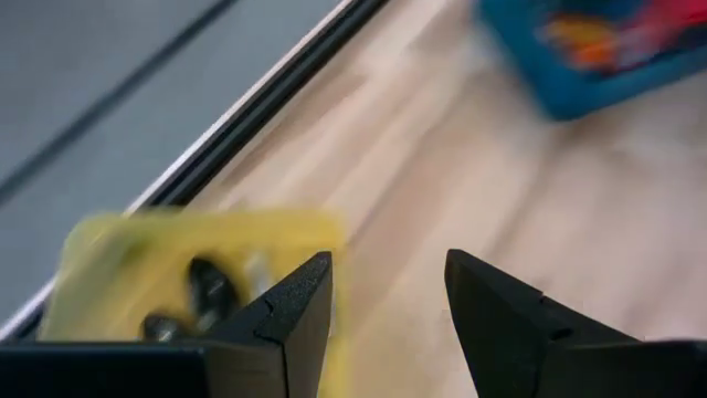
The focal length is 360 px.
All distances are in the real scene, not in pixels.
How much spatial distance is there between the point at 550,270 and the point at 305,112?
9.64 inches

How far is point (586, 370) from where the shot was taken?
5.0 cm

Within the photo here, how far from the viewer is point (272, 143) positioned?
32.0 centimetres

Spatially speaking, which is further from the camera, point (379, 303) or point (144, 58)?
point (144, 58)

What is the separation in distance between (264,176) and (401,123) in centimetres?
13.0

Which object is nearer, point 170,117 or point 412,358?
point 412,358

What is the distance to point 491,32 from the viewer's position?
35.5 centimetres

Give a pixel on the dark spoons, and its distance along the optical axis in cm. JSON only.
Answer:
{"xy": [207, 289], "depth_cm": 26.7}

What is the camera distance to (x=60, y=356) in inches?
1.40

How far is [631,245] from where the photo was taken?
10.95 inches

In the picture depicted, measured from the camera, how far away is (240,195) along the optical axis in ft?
0.999

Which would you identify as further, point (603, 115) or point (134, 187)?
point (134, 187)

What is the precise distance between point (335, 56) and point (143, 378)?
35.6 centimetres

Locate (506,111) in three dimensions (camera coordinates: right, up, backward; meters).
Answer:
(0.137, 0.084, -0.326)

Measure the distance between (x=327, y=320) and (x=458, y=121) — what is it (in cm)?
27.0

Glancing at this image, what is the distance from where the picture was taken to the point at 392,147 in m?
0.314

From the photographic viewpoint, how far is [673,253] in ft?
0.902

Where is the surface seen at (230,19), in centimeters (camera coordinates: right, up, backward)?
(-43.1, 62.6, -121.2)
